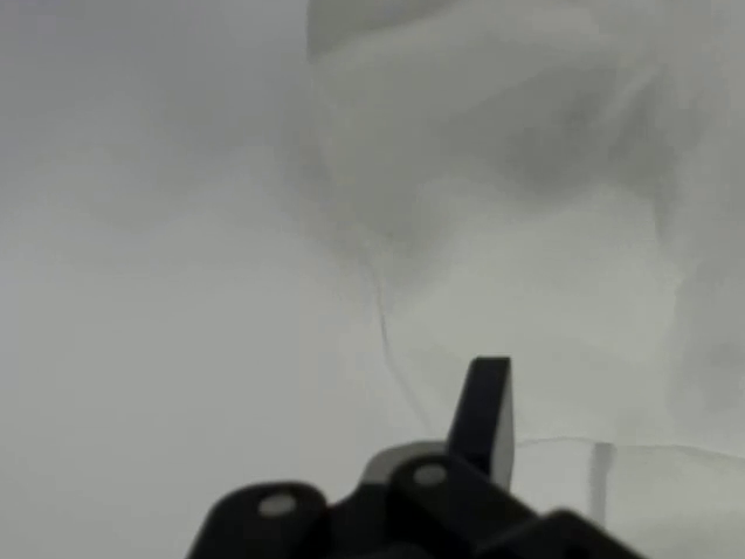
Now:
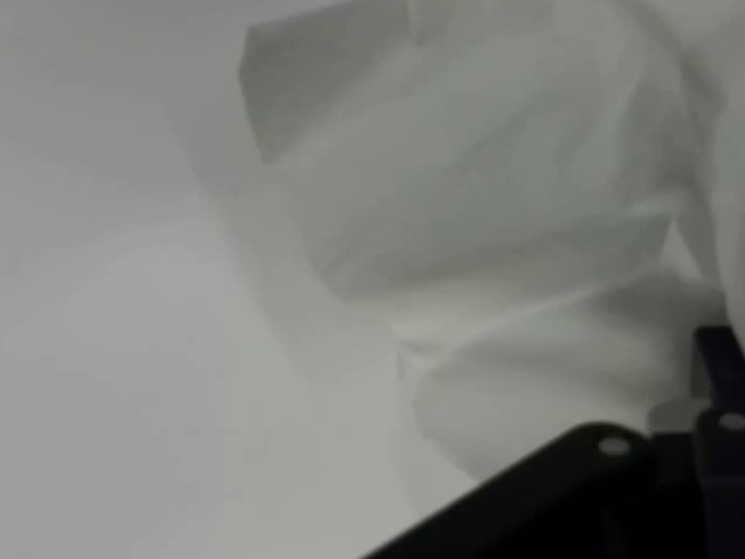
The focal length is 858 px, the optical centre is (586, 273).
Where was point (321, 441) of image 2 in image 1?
[577, 17]
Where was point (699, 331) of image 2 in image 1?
moved
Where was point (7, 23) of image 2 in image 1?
out of view
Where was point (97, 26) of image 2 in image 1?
out of view
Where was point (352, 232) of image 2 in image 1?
out of view
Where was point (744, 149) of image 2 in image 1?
out of view
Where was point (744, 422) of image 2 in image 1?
on the gripper
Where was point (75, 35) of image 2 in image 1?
out of view
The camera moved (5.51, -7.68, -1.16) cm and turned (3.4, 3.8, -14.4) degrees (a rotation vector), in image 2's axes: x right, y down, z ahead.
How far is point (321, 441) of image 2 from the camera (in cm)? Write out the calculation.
In image 1: (577, 17)
Lens distortion: small
Corrected for the turn = (577, 17) rotated by (-3.4, -3.8, 14.4) degrees = (578, 70)
Shift in y = 70 - 441 = -371 px
Pixels from centre = 70 - 273 = -203 px
Depth = (focal length × move down - pixels from centre × move ahead) / shift = (858 × (-7.68) - (-203) × (-1.16)) / (-371) = (-6589.44 - 235.48) / (-371) = -6824.92 / (-371) = 18.4 cm
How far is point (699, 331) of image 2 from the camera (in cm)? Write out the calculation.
In image 1: it moved, so can't triangulate
Estimated depth ≈ 16.3 cm
